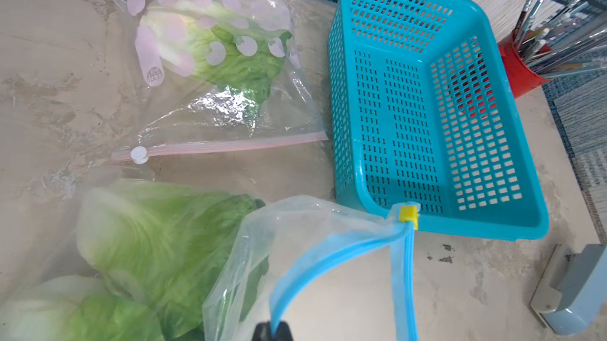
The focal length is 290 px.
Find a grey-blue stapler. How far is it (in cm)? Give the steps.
Location: (572, 291)
Endpoints: (554, 332), (595, 243)
Span in the image = √((595 − 554)² + (332 − 243)²) = 98 px
Physical span ≈ 14.4 cm
Distance = focal length × physical span ÷ span in the image = 290 × 14.4 ÷ 98 = 42.6 cm
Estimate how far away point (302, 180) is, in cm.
38.5
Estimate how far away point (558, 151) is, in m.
0.58
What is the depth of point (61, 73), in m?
0.34
